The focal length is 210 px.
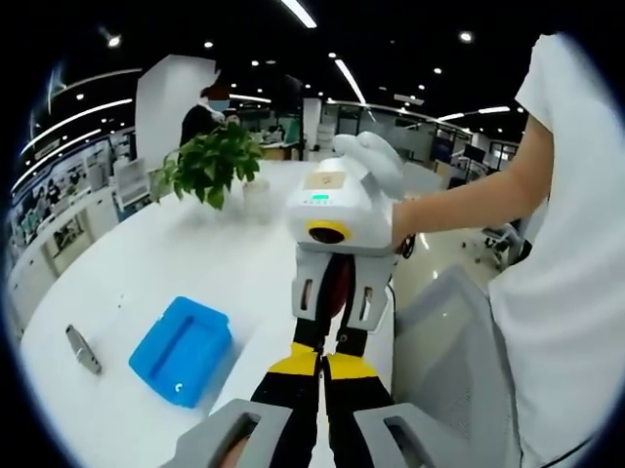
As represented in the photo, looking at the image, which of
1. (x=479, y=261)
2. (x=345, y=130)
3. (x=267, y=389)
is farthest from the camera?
(x=345, y=130)

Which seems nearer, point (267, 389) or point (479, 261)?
point (267, 389)

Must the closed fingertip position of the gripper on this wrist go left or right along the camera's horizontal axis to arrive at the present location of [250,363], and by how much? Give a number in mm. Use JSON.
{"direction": "left", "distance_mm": 117}

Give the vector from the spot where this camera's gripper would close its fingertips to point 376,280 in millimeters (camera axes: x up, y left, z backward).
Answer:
(37, -36, -36)

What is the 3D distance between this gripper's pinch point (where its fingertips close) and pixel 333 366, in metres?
0.026

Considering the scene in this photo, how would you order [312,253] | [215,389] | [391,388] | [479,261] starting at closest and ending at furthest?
1. [312,253]
2. [215,389]
3. [391,388]
4. [479,261]

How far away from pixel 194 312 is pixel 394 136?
5745 millimetres

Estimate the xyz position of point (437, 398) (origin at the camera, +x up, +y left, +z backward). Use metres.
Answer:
(-0.200, -0.155, -0.197)

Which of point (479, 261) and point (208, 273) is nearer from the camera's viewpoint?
point (208, 273)

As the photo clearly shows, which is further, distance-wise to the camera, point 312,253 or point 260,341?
point 260,341

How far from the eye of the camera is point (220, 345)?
269 millimetres

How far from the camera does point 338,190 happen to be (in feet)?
0.361

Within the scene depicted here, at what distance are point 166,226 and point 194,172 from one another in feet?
0.879

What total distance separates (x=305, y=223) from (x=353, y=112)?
5.721 m

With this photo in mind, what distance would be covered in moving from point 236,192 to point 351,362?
0.959 m

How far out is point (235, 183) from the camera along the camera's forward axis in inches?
39.43

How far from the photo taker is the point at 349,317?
0.488 feet

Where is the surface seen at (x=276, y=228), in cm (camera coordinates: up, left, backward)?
(7.2, 14.3, -61.9)

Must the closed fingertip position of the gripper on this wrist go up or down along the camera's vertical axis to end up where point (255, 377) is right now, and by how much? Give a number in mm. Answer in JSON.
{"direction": "down", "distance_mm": 129}

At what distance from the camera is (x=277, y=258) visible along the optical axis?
0.497 m

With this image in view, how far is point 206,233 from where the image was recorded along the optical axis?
0.572 meters

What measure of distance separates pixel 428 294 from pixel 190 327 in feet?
1.426

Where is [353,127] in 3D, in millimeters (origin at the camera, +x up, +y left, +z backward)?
(3314, -779, -4697)

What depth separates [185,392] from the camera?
0.571 ft

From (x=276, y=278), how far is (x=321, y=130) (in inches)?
216.62

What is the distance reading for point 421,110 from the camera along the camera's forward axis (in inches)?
158.49

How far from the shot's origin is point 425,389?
8.87 inches
